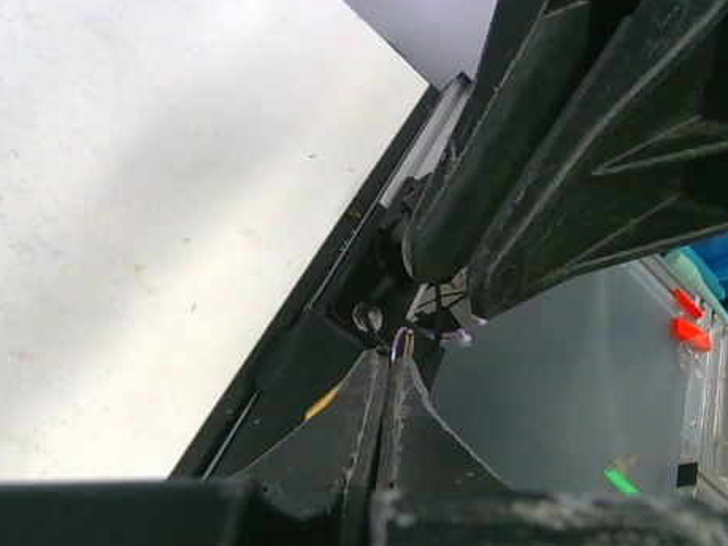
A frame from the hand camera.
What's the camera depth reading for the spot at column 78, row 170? 48.9 cm
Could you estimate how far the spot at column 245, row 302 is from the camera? 52.2 cm
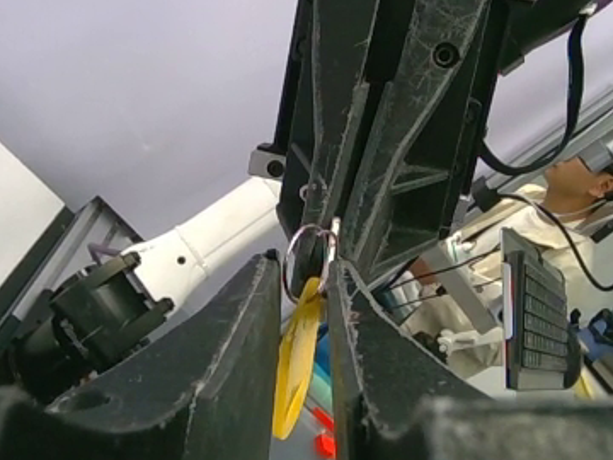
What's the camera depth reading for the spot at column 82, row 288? 53.6 cm
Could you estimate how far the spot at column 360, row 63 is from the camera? 19.1 cm
